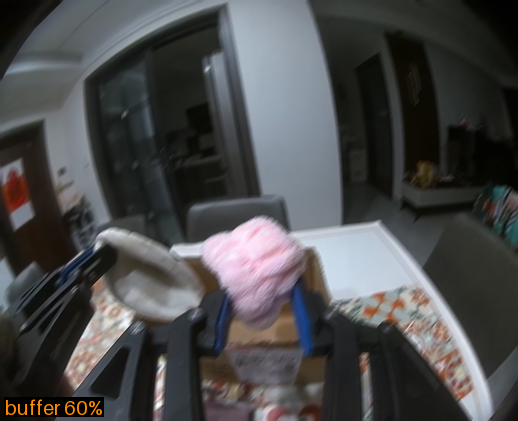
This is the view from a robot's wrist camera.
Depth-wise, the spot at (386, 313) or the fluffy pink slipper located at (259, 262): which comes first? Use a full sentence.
Looking at the spot at (386, 313) and the fluffy pink slipper located at (259, 262), the camera sits closer to the fluffy pink slipper located at (259, 262).
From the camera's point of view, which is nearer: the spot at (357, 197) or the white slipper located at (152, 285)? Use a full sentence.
In the comparison between the spot at (357, 197) and the white slipper located at (152, 285), the closer to the camera is the white slipper located at (152, 285).
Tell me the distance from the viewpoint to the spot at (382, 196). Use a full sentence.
The z-distance from the camera to the spot at (382, 196) is 2543 mm.
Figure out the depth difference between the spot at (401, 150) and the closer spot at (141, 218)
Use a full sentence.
The additional distance from the camera to the spot at (401, 150), beyond the spot at (141, 218), is 1138 mm.
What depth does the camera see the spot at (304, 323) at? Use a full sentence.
Looking through the camera, the spot at (304, 323) is about 73 mm away.
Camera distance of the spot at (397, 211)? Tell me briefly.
The spot at (397, 211) sits 2074 mm from the camera.
